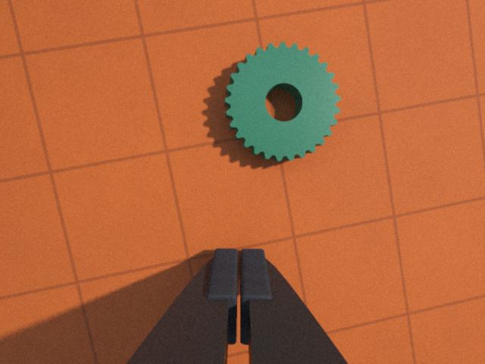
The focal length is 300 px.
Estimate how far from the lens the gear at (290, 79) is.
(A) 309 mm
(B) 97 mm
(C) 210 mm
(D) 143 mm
B
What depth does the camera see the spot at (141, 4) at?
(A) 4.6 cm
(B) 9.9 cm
B
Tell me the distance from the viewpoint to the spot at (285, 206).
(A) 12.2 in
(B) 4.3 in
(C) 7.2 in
B
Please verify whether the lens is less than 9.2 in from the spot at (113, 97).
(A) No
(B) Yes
B
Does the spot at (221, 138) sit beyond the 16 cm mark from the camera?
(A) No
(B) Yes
A
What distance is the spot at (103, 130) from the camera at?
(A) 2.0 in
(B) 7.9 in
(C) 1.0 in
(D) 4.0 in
D
